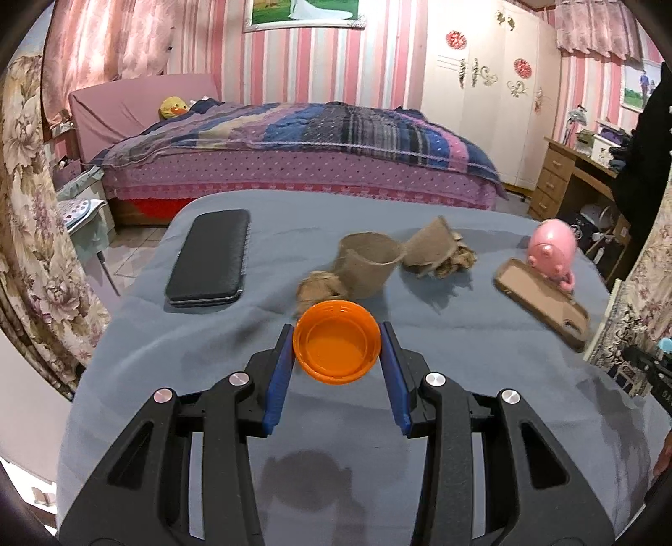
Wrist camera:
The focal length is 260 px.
The depth at pixel [242, 128] is 948 millimeters.
Pixel [497, 100] sits deeper in the scene than pixel [450, 179], by 764 millimeters.
From where the picture was taken, pixel [450, 202] is about 1006 millimeters away.
Looking at pixel [250, 425] and pixel [326, 309], the one further back is pixel [326, 309].
Pixel [347, 239] has a depth from the camera of 215 millimeters.
The distance of pixel [450, 202] from pixel [250, 425] is about 1122 millimeters.
Pixel [450, 179] lies at a distance from pixel [497, 100] of about 1794 millimeters.
